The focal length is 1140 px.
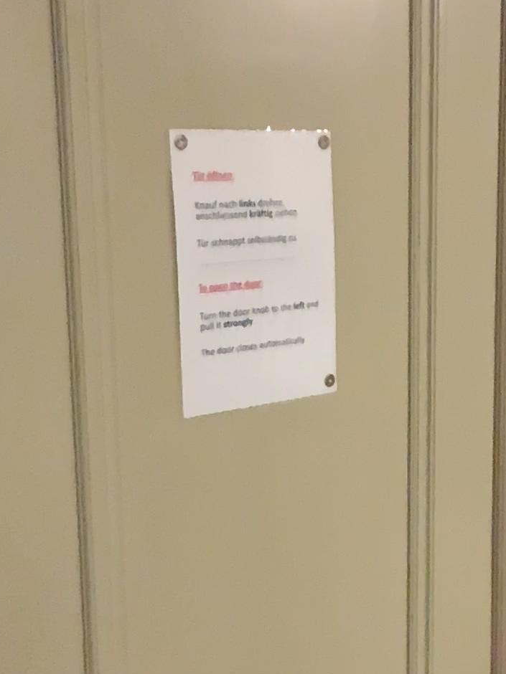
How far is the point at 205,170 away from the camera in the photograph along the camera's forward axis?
46.6 inches

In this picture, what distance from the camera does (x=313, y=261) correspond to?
1.28 m

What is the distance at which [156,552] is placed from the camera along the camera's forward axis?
120cm

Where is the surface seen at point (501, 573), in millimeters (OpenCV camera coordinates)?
(326, 312, 1472)

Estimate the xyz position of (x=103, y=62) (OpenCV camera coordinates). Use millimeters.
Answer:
(-141, -260, 1113)

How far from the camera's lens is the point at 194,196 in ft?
3.87

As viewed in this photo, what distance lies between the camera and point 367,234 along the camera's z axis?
4.34 ft

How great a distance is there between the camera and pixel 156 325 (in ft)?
3.87

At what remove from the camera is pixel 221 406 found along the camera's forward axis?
1.23 meters

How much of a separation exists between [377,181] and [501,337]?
0.26m

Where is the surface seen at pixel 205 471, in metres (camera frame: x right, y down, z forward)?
(-0.05, 0.14, 1.23)

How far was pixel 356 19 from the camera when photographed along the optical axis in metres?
1.29

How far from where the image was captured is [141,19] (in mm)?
1132
